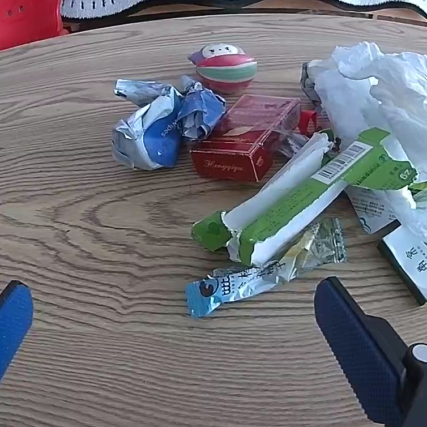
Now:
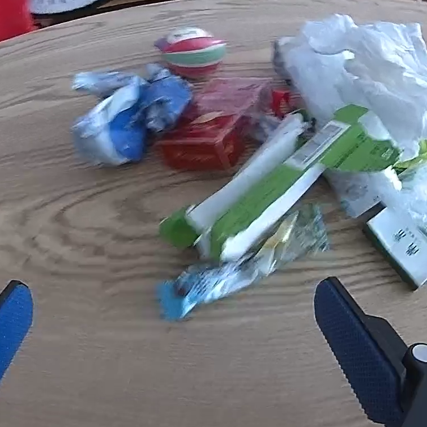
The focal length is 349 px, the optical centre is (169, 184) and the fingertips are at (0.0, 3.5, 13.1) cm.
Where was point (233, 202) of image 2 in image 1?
[262, 210]
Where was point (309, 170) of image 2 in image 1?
[333, 185]
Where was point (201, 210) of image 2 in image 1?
[232, 217]
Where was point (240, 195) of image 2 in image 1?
[269, 205]
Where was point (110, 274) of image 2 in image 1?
[138, 272]
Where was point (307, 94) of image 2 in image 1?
[334, 116]
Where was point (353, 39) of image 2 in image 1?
[380, 67]
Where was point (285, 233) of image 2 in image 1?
[306, 243]
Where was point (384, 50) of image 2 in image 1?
[407, 79]
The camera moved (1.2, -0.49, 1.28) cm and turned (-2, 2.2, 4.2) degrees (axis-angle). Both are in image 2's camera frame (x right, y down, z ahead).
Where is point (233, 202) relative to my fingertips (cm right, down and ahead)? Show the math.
In image 1: (262, 210)
Lens distortion: too large to triangulate
Estimated depth ≈ 17.3 cm
Right of the camera = (x - centre x) * depth / focal length = (233 - 169) * 17.3 / 349 = 3.2 cm
Down from the camera = (y - centre y) * depth / focal length = (202 - 184) * 17.3 / 349 = 0.9 cm
Offset = (right, down, depth) - fingertips = (3.2, 0.9, 17.3) - (0.0, 3.5, 13.1) = (3.2, -2.6, 4.2) cm
Would closing now pinch that exact spot? no
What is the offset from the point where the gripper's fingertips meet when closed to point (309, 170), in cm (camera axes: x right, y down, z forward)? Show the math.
In image 1: (333, 185)
Lens distortion: too large to triangulate
Estimated depth ≈ 16.3 cm
Right of the camera ≈ 6.9 cm
Down from the camera ≈ -0.7 cm
Offset = (right, down, depth) - fingertips = (6.9, -0.7, 16.3) - (0.0, 3.5, 13.1) = (6.9, -4.2, 3.2) cm
Would closing now pinch that exact spot? no
